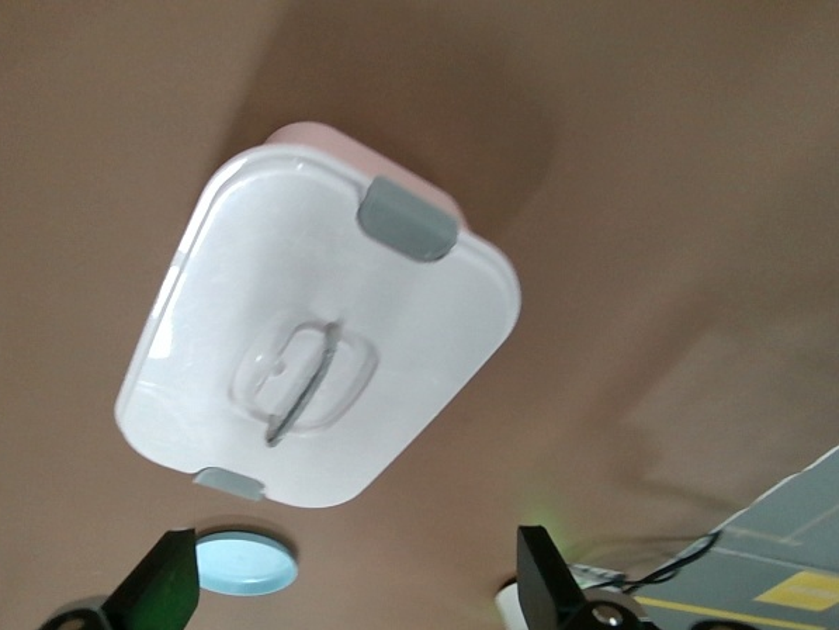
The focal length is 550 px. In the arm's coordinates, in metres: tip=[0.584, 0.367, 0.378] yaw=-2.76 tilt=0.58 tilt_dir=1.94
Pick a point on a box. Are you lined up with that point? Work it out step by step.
Box: pixel (318, 331)
Going straight down, the gripper lands at: (370, 205)
Offset right in the image ~ -0.042 m
Offset up in the image ~ -0.099 m
Image right, in the arm's axes = (cos(yaw), sin(yaw)) = (cos(-2.76), sin(-2.76)) = (-0.928, -0.372)
Image up, in the arm's axes = (-sin(yaw), cos(yaw)) = (0.372, -0.928)
Move = offset right * image right + offset up * image up = -0.042 * (-0.928, -0.372) + (-0.099) * (0.372, -0.928) = (0.002, 0.107) m
Target = tip + move = (0.584, 0.367) + (0.002, 0.107) = (0.586, 0.474) m
Distance to move = sqrt(0.002**2 + 0.107**2) = 0.107 m
Lined up (within 0.02 m)? 0.107 >= 0.02, so no
